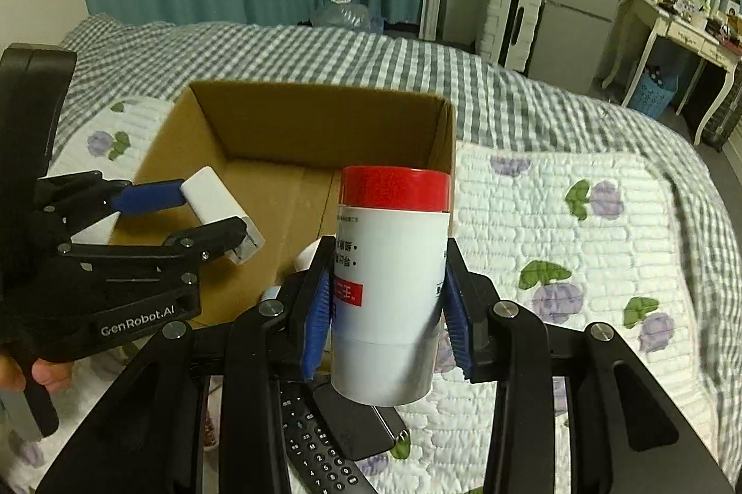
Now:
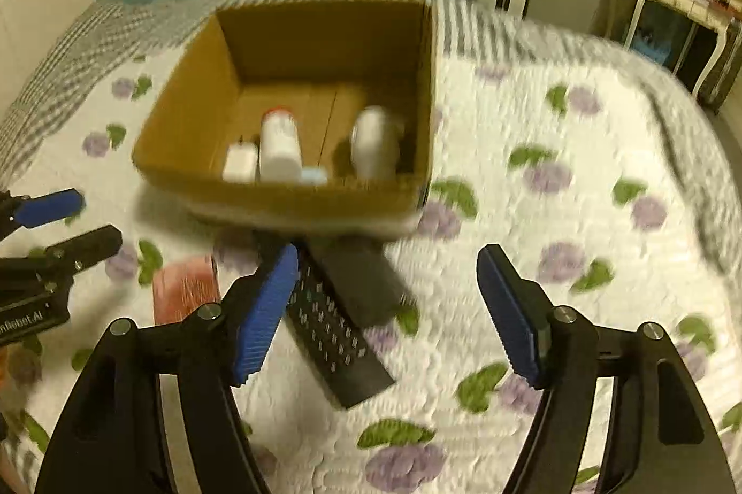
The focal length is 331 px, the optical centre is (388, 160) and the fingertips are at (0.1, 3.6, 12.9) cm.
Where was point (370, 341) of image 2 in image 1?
[361, 467]
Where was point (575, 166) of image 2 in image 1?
[589, 283]
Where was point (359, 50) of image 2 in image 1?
[363, 141]
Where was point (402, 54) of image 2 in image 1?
[413, 150]
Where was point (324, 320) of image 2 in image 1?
[316, 450]
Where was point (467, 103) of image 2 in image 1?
[479, 204]
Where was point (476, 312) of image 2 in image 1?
[468, 444]
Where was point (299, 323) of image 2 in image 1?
[291, 448]
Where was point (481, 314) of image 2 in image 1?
[472, 446]
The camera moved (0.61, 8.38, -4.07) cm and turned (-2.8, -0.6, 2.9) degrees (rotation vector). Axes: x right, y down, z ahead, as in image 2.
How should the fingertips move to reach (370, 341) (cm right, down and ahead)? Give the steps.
In image 1: (361, 467)
Lens distortion: too large to triangulate
Depth ≈ 21.8 cm
Right of the camera ≈ -1.3 cm
Down from the camera ≈ 13.4 cm
From the fingertips = (right, down, depth) − fingertips = (-1.3, 13.4, 21.8) − (0.1, 3.6, 12.9) = (-1.4, 9.8, 8.9) cm
Is that point where the fingertips would close? no
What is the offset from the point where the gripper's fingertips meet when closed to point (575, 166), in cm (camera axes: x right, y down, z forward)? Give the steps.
In image 1: (589, 283)
Lens distortion: too large to triangulate
Depth ≈ 28.5 cm
Right of the camera ≈ 18.2 cm
Down from the camera ≈ 0.6 cm
From the fingertips = (right, down, depth) − fingertips = (18.2, 0.6, 28.5) − (0.1, 3.6, 12.9) = (18.1, -3.0, 15.6) cm
Is that point where the fingertips would close? no
